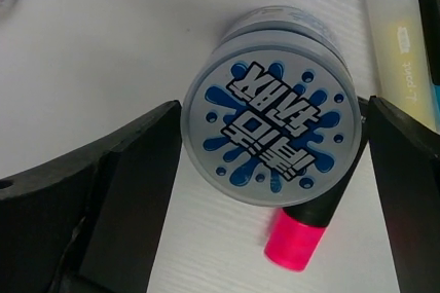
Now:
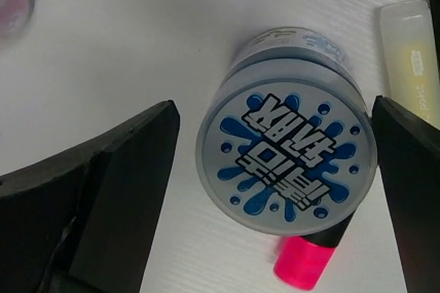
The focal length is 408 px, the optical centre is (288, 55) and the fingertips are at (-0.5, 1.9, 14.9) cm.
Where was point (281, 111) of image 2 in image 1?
[265, 79]
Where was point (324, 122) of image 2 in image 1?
[308, 90]
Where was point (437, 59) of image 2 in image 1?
[423, 35]
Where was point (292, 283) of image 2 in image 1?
[283, 264]
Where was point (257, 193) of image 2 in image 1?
[243, 164]
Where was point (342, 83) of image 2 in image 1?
[327, 53]
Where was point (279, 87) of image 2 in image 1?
[263, 55]
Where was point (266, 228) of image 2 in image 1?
[253, 200]
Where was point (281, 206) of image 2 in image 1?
[267, 176]
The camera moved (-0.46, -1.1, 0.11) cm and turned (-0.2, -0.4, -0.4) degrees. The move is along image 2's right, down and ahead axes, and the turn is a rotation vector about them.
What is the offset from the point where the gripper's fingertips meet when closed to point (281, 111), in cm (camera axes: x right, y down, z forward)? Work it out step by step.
Match in image 1: (265, 79)
Lens distortion: small
Without the rotation = (265, 79) rotated by (0.2, 0.4, 0.4) degrees = (268, 77)
Parallax in y = 77 - 111 = -34 px
Pixels from centre = 77 - 55 = 22 px
Depth = (focal length × move down - pixels from centre × move ahead) / parallax = (408 × (-1.1) - 22 × 0.11) / (-34) = (-448.8 - 2.42) / (-34) = -451.22 / (-34) = 13.3 cm
Right of the camera = (x - centre x) × depth / focal length = (281 - 288) × 13.3 / 408 = -0.2 cm
Down from the camera = (y - centre y) × depth / focal length = (111 - 55) × 13.3 / 408 = 1.8 cm
From the fingertips = (right, down, depth) - fingertips = (-0.2, 1.8, 13.3) - (-0.5, 1.9, 14.9) = (0.3, -0.1, -1.6) cm
Between the fingers? maybe
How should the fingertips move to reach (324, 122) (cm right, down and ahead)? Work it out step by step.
Match in image 1: (308, 90)
Lens distortion: small
Without the rotation = (308, 90) rotated by (0.2, 0.4, 0.4) degrees = (311, 89)
Parallax in y = 89 - 122 = -33 px
Pixels from centre = 89 - 55 = 34 px
Depth = (focal length × move down - pixels from centre × move ahead) / parallax = (408 × (-1.1) - 34 × 0.11) / (-33) = (-448.8 - 3.74) / (-33) = -452.54 / (-33) = 13.7 cm
Right of the camera = (x - centre x) × depth / focal length = (324 - 288) × 13.7 / 408 = 1.2 cm
Down from the camera = (y - centre y) × depth / focal length = (122 - 55) × 13.7 / 408 = 2.2 cm
From the fingertips = (right, down, depth) - fingertips = (1.2, 2.2, 13.7) - (-0.5, 1.9, 14.9) = (1.7, 0.3, -1.2) cm
Between the fingers? yes
